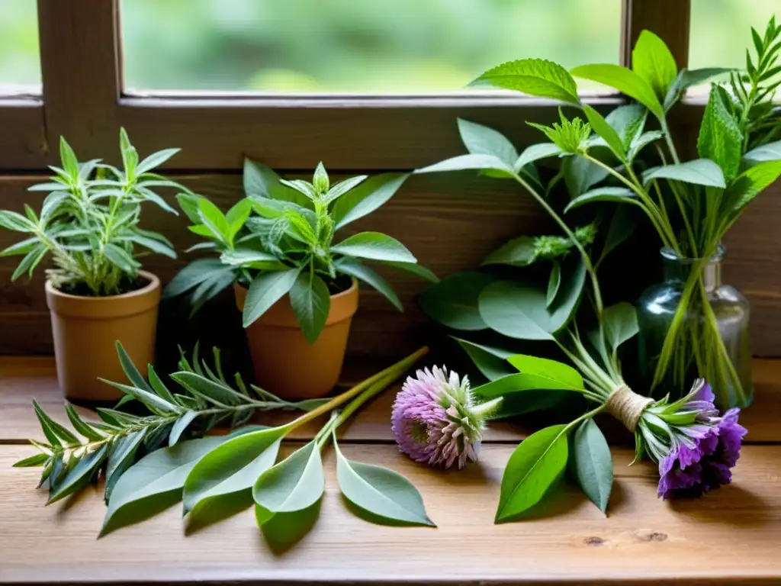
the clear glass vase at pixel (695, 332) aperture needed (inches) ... 3
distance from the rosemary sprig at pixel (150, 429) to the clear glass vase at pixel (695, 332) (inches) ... 13
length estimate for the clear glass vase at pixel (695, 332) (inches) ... 4
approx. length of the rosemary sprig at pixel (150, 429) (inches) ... 7
